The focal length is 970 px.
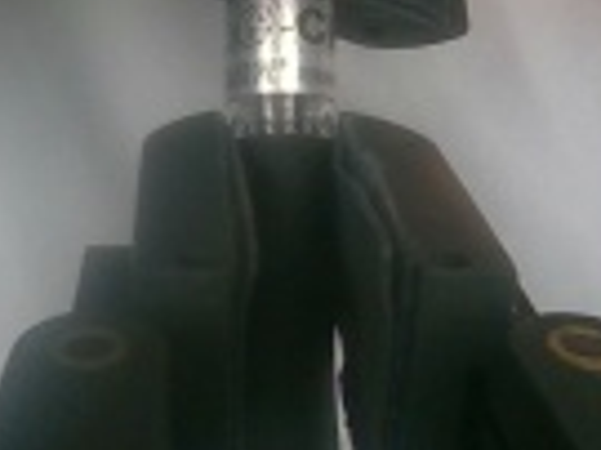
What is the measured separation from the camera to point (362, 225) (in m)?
0.09

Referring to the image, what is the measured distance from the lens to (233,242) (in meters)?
0.08

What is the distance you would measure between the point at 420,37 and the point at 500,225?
54 millimetres

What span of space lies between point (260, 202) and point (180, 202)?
1.1cm

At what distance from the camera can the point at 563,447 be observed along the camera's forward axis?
6.4 cm

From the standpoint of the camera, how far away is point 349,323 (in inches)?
3.49

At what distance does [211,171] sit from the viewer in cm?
8.8

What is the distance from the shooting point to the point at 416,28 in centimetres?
11.6

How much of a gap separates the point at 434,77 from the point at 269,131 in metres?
0.08

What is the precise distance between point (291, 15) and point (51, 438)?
0.05 m

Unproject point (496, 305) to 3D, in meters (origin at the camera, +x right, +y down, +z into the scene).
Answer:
(0.014, 0.006, 0.075)

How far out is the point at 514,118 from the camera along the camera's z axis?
0.17m

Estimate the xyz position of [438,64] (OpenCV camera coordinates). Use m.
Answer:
(0.023, -0.027, 0.166)

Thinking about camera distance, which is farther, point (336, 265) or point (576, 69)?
point (576, 69)

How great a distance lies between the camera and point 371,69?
0.17 m

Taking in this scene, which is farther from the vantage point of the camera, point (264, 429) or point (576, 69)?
point (576, 69)

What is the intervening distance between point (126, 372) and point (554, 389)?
0.095ft

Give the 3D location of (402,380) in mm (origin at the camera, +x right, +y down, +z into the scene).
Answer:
(8, 12, 76)

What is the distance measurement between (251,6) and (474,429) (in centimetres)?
4.3

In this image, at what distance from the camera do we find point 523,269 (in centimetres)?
16.6

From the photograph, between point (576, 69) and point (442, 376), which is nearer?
point (442, 376)
